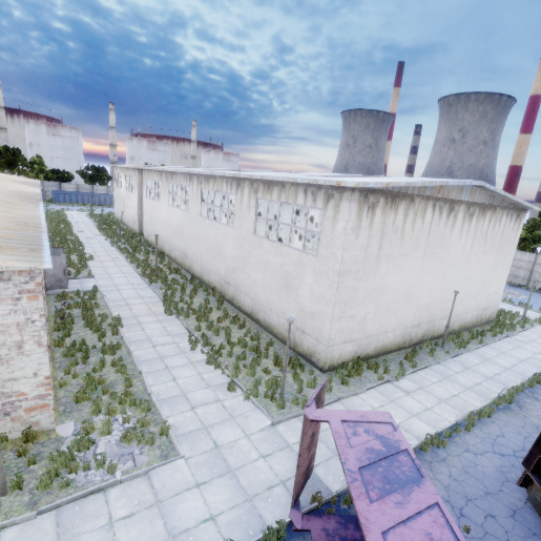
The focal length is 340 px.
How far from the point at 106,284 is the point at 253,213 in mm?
12130

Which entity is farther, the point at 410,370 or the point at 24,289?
the point at 410,370

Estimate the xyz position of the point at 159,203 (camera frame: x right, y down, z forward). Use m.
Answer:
(-10.94, -6.58, 34.26)

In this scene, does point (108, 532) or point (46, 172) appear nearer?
point (108, 532)

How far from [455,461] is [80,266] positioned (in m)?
26.5

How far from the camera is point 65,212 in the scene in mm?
56315

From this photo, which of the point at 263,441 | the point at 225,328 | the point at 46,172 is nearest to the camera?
the point at 263,441

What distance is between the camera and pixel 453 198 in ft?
53.9

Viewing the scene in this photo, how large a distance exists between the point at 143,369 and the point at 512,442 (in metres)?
14.0

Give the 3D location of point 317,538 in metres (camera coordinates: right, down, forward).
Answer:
(1.08, 6.10, 7.32)

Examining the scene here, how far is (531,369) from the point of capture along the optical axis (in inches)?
655

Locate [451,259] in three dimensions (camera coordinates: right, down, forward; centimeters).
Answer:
(986, -55, 1787)

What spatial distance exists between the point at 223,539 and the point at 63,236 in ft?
124

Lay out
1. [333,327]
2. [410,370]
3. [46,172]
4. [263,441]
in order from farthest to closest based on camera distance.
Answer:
1. [46,172]
2. [410,370]
3. [333,327]
4. [263,441]

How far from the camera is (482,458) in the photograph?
10243 millimetres

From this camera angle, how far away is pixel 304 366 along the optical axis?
1459cm

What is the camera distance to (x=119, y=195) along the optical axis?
51.5 m

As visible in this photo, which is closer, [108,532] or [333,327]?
[108,532]

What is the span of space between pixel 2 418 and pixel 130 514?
15.6 ft

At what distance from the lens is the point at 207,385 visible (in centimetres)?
1304

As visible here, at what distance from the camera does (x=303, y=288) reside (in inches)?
608

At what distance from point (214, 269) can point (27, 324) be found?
14812 mm

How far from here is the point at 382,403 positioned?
1271 centimetres
